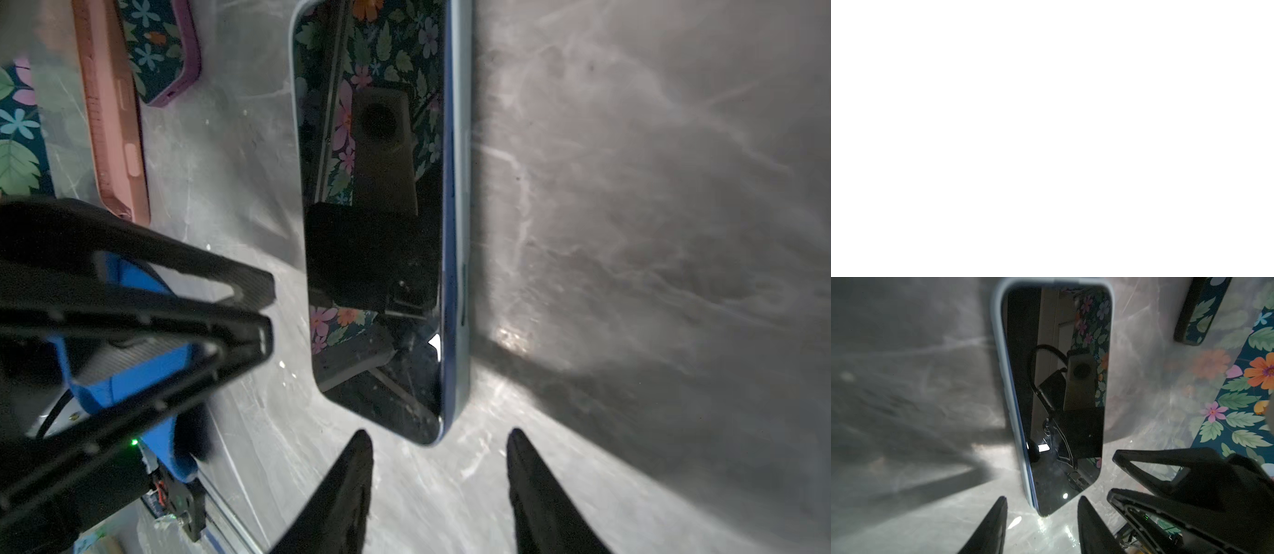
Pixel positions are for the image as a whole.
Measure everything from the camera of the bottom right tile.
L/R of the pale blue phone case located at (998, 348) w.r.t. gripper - left
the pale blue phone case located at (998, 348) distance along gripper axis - 2.2 centimetres
